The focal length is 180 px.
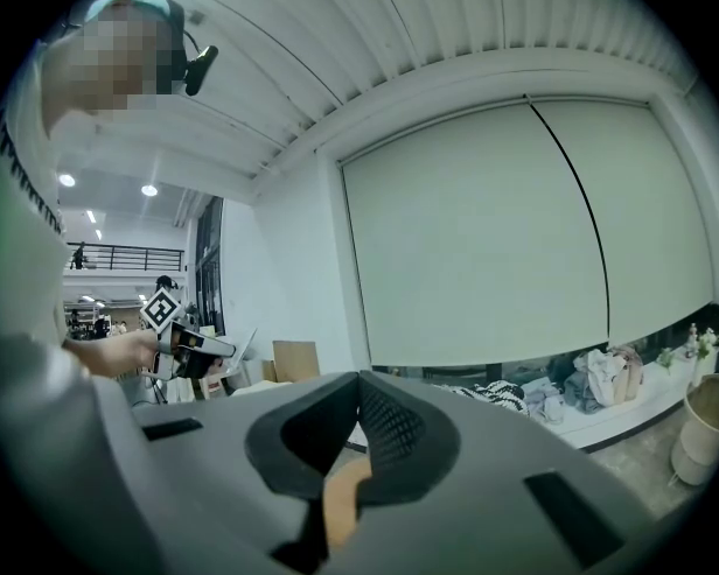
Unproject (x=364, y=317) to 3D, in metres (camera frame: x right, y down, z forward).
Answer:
(0.041, 0.241, 1.389)

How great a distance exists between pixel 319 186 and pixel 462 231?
118.7 centimetres

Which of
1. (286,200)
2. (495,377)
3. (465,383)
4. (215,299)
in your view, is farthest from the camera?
(215,299)

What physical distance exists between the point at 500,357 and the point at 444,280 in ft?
2.033

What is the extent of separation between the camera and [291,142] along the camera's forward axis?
1.471m

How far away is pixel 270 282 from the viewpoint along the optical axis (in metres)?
1.710

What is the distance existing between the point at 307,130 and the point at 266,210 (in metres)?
0.957

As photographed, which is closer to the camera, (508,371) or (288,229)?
(508,371)

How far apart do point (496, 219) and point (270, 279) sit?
6.509 ft

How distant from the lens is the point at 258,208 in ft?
6.180

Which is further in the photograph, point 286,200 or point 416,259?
point 286,200

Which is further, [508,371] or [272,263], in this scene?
[272,263]

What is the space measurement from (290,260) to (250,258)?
2.627ft

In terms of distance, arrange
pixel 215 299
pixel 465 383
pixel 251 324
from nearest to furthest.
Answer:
pixel 465 383 < pixel 251 324 < pixel 215 299

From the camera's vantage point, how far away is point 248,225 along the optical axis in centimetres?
200.4

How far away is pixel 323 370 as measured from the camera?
1.346 metres

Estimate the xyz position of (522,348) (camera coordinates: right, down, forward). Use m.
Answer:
(1.004, 0.375, 0.827)

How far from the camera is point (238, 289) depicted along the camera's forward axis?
2.120 meters

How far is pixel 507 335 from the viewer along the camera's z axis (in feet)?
2.888

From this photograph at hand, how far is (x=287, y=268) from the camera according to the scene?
1561 millimetres

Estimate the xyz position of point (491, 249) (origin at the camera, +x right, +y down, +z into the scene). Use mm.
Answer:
(822, -240, 933)

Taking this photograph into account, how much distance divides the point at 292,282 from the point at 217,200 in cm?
390.7

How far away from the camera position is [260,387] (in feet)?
4.470
